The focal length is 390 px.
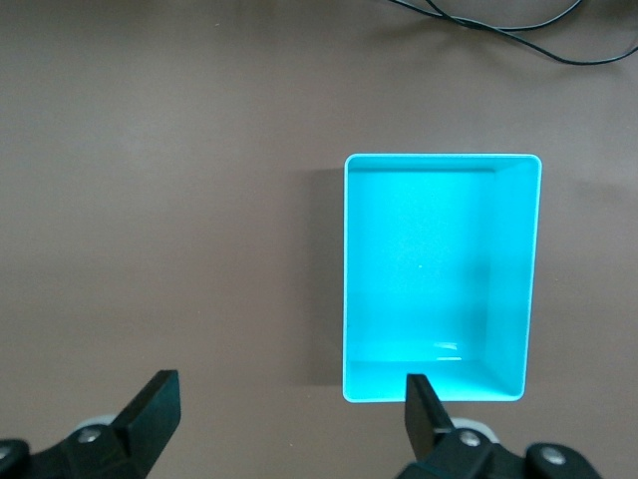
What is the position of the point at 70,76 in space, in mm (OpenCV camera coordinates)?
(-356, -234, 542)

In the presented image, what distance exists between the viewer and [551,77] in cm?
54.6

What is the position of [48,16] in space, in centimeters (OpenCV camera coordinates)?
(-37.9, -31.2, 53.2)

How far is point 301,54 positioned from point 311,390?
49.9 cm

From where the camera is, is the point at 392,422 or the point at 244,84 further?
the point at 392,422

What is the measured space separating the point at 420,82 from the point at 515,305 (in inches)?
13.05

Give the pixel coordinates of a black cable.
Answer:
(498,30)

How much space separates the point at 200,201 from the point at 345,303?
0.26m

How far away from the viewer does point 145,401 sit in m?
0.12

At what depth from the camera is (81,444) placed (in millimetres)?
101

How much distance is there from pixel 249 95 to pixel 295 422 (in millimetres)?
501

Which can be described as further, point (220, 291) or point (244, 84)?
point (220, 291)

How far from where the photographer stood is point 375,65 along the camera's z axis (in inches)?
21.37

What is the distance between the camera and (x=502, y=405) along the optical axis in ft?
1.98

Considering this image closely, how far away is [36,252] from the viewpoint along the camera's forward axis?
57.1cm

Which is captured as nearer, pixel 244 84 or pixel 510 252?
pixel 510 252

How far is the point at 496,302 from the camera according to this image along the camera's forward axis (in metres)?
0.54

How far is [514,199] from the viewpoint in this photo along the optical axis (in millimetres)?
497
